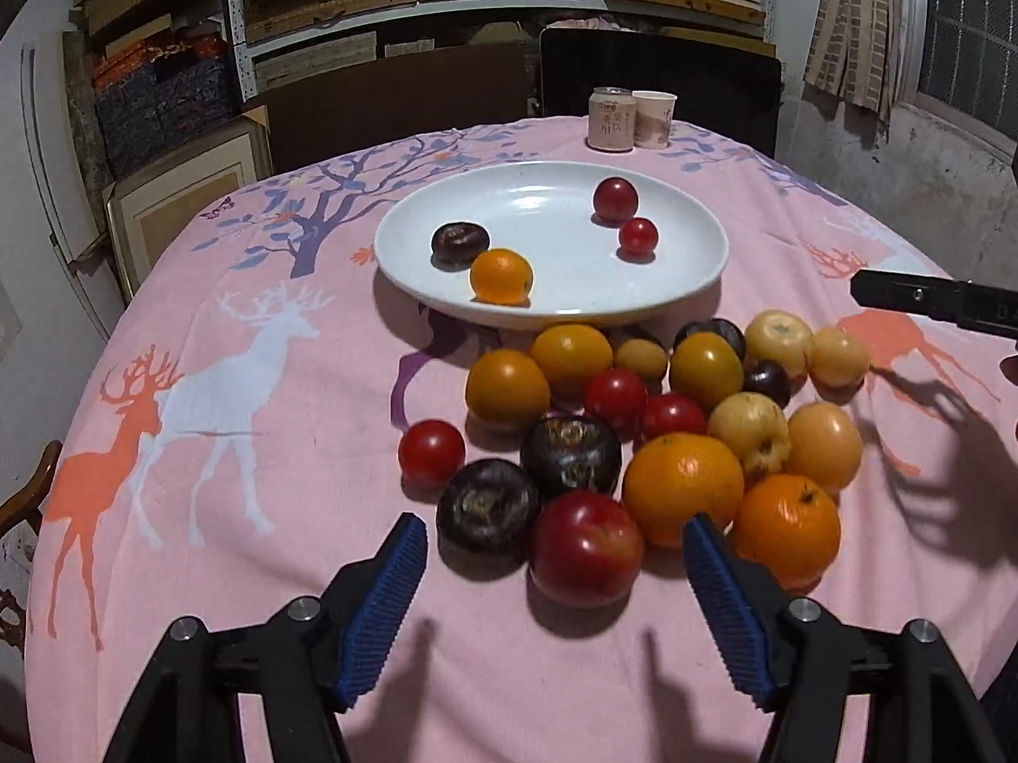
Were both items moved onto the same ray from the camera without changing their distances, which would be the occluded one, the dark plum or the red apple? the dark plum
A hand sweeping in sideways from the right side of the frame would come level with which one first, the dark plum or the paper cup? the paper cup
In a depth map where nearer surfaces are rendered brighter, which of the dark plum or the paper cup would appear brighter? the dark plum
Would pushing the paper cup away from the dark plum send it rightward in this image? yes
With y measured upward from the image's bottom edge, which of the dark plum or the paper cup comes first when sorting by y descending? the paper cup
